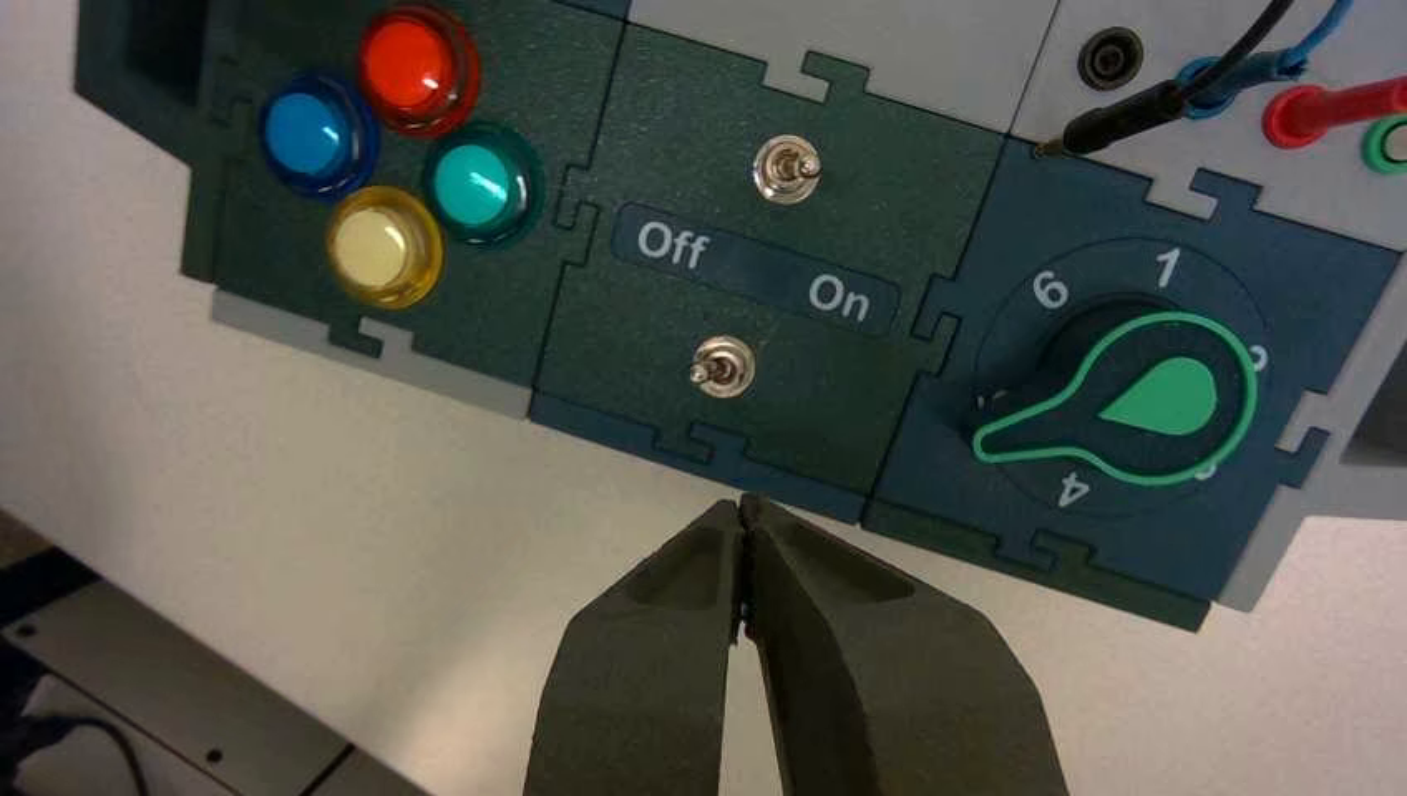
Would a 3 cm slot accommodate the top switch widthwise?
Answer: yes
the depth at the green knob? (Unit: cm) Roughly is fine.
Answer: 16 cm
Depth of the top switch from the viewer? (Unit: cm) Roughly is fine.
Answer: 18 cm
